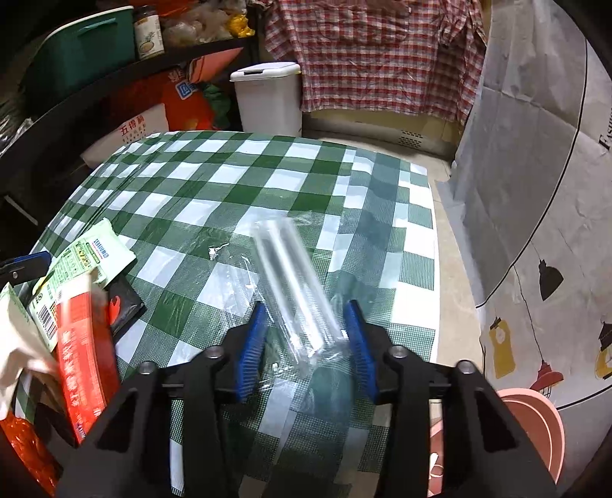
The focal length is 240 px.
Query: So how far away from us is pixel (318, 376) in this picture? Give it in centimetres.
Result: I'd say 10.4 centimetres.
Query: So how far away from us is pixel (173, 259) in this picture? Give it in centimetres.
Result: I'd say 15.0 centimetres.
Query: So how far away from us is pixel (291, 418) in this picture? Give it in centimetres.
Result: I'd say 9.1 centimetres.
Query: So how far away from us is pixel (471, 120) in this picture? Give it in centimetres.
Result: I'd say 54.6 centimetres.
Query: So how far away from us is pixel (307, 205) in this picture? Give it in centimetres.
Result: I'd say 18.2 centimetres.
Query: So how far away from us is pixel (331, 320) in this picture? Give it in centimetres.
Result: I'd say 12.3 centimetres.
